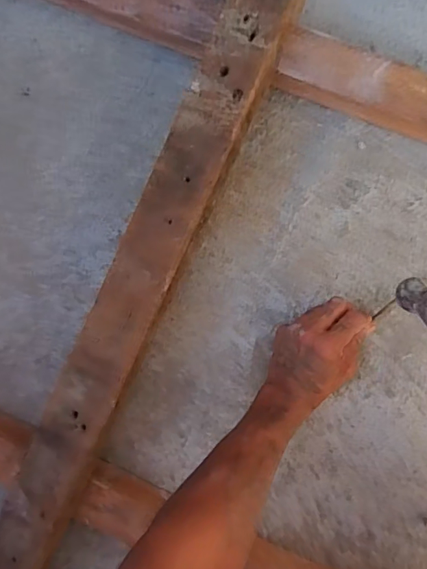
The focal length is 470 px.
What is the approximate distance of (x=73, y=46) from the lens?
0.56 metres

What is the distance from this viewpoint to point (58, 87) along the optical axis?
0.56 meters

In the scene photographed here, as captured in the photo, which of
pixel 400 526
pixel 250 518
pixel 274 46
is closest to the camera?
pixel 250 518

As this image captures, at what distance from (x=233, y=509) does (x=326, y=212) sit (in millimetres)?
316

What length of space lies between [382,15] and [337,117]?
0.373ft

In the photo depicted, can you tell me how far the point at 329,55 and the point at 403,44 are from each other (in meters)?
0.10

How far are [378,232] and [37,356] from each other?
0.42 metres

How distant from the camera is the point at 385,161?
50.3 centimetres

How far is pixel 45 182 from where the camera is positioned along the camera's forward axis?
562 millimetres

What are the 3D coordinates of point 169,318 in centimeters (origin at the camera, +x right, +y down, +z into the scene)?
(-5.0, 4.0, 53.1)

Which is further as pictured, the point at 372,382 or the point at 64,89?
the point at 64,89

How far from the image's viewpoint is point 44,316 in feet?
1.82

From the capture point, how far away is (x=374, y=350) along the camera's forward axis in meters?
0.49

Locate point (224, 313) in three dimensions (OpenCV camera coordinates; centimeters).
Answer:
(1.3, 3.3, 52.6)

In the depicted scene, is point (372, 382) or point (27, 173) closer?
point (372, 382)

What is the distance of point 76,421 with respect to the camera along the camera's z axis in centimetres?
44.6

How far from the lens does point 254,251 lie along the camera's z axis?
20.59 inches

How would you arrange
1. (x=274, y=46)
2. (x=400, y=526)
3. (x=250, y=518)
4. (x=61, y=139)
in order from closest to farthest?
1. (x=250, y=518)
2. (x=274, y=46)
3. (x=400, y=526)
4. (x=61, y=139)

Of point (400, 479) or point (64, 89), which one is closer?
point (400, 479)

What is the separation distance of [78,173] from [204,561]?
43.4 centimetres

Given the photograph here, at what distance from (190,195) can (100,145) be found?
175mm

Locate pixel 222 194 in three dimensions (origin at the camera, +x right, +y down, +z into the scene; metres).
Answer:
(0.010, -0.100, 0.530)

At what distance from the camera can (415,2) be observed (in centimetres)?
50.4
